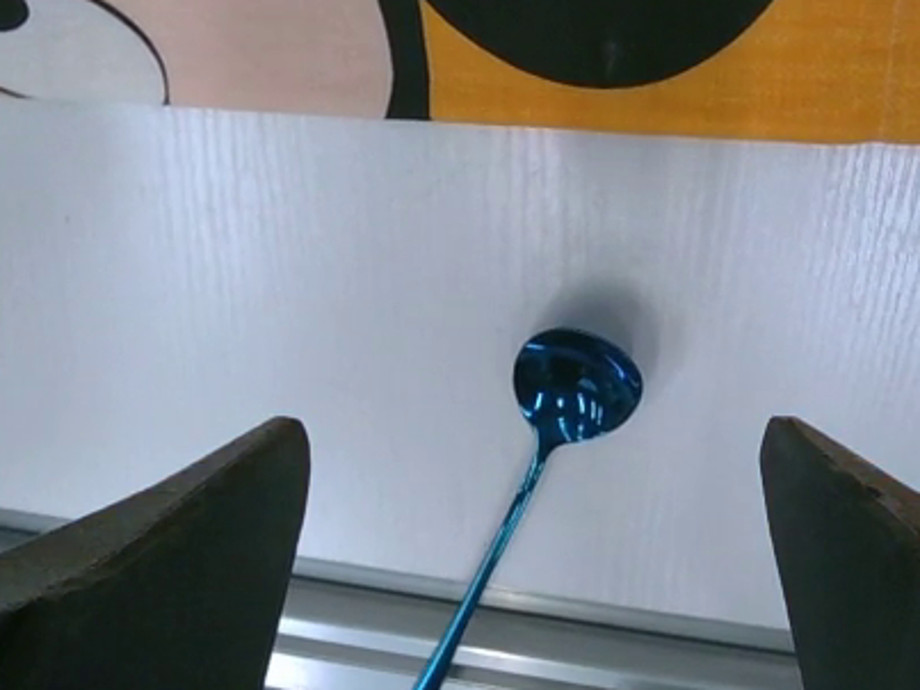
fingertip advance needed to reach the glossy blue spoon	7.1 cm
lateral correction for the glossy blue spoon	right
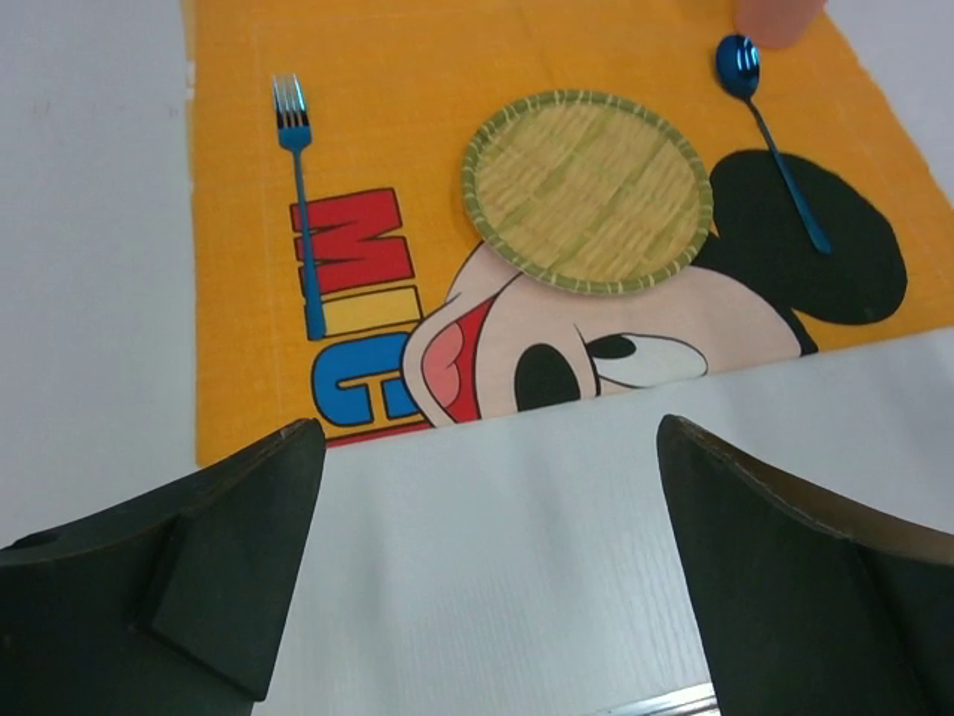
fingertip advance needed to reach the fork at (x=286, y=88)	36.7 cm
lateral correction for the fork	left
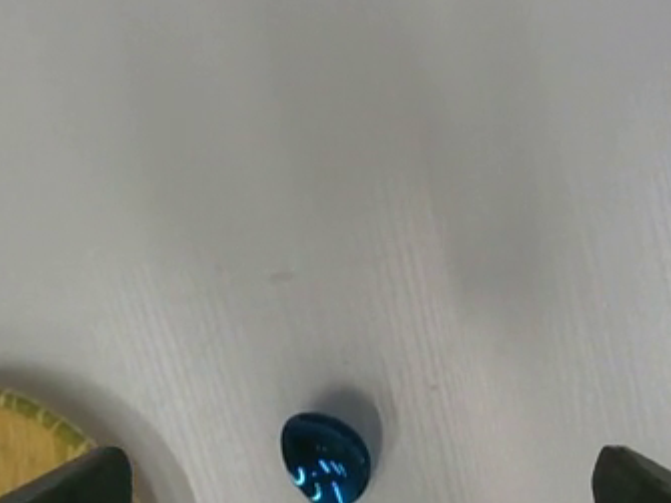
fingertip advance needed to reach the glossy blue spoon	9.3 cm
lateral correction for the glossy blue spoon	left
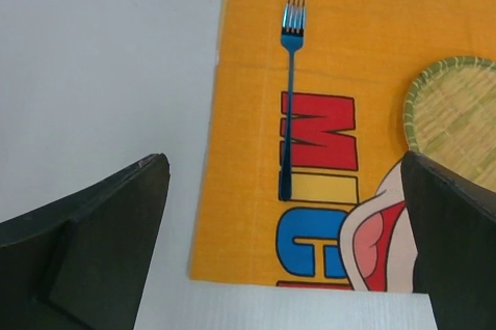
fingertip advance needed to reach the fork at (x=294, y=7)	29.2 cm
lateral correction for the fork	right
